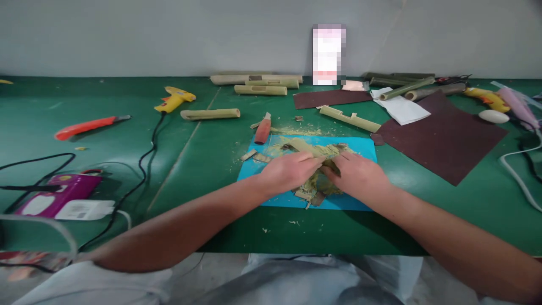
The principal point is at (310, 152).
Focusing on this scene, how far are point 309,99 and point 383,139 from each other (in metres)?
0.26

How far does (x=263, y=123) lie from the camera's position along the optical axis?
33.8 cm

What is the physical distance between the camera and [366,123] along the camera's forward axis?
0.33 m

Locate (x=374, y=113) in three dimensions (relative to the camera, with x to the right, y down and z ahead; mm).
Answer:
(181, -146, 380)

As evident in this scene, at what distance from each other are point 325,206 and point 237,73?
57.1 cm

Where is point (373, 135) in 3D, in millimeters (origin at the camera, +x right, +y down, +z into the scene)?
(156, -57, 338)

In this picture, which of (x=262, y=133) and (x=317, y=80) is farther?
(x=317, y=80)

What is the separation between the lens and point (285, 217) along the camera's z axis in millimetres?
244

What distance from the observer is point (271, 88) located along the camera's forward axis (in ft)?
1.30

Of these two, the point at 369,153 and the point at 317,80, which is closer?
the point at 369,153

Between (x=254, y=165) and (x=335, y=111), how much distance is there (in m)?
0.27

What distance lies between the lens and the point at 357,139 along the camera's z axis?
0.33 meters

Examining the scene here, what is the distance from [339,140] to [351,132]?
0.164 feet

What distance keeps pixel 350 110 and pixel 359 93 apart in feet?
0.33

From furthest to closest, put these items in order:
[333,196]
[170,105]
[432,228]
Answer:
1. [170,105]
2. [333,196]
3. [432,228]

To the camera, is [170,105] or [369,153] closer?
[369,153]

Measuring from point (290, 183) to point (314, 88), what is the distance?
1.336ft

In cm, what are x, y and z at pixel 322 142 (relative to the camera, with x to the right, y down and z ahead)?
(2.9, -3.1, 32.6)

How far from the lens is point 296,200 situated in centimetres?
25.9

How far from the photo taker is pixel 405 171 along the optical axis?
0.29 metres

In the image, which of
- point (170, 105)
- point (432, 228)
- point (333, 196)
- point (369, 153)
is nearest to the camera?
point (432, 228)

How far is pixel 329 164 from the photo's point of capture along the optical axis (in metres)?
0.27

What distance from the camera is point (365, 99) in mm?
401
